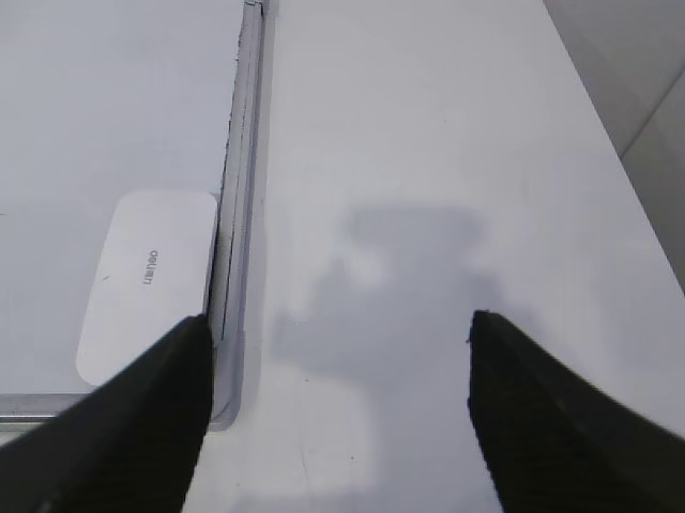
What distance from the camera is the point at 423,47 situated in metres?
0.518

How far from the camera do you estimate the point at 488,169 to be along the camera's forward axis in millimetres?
428

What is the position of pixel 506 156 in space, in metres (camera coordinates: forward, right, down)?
(0.438, 0.134, -0.067)

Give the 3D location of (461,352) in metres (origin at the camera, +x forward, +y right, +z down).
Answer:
(0.332, 0.074, 0.073)

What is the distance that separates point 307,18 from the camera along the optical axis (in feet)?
1.748

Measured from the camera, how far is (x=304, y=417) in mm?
301

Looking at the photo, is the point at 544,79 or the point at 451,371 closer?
the point at 451,371

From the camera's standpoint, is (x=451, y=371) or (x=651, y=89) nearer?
(x=451, y=371)

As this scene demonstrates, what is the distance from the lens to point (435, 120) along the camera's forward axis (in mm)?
457

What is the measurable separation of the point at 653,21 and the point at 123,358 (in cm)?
63.6

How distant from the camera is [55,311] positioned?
1.045ft

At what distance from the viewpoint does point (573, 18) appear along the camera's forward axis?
62.9cm

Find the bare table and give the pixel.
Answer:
[450, 160]

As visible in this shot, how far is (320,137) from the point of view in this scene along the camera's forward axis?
43.5 centimetres

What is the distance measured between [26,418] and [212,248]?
0.427ft

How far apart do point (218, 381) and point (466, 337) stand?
0.156 m

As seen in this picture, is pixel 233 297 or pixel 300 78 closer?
pixel 233 297

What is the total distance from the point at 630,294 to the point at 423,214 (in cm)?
15.3
